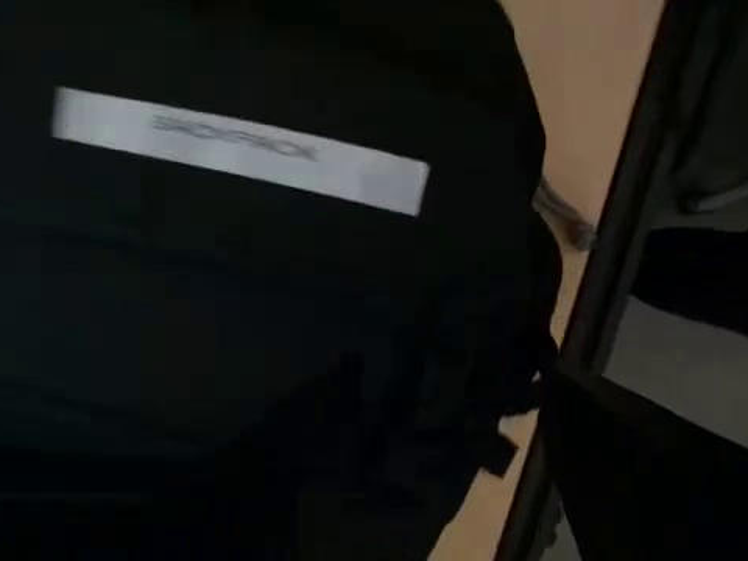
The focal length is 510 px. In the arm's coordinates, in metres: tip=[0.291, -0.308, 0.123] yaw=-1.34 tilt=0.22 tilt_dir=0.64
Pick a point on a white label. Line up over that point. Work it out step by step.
White label: at (307, 162)
Spot straight below the gripper: (440, 302)
Error right in the picture ≈ -0.048 m
Error up in the picture ≈ 0.052 m
Picture right, in the arm's axes = (cos(yaw), sin(yaw)) = (cos(-1.34), sin(-1.34)) = (0.229, -0.973)
Picture up, in the arm's axes = (-sin(yaw), cos(yaw)) = (0.973, 0.229)
Move = error right * picture right + error up * picture up = -0.048 * (0.229, -0.973) + 0.052 * (0.973, 0.229) = (0.040, 0.059) m
Target = tip + move = (0.291, -0.308) + (0.040, 0.059) = (0.331, -0.249) m
Length of the move = sqrt(0.040^2 + 0.059^2) = 0.071 m
Lined up to begin with (within 0.02 m)? 0.071 >= 0.02, so no
